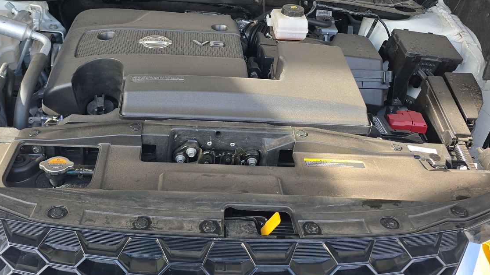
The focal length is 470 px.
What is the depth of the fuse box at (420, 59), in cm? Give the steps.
Endpoints: (385, 58), (462, 58)
Actual size ≈ 19.0 cm
Size in the image = 462 - 385 = 77 px
Depth = focal length · actual size / size in the image = 470 · 19.0 / 77 = 116.0 cm
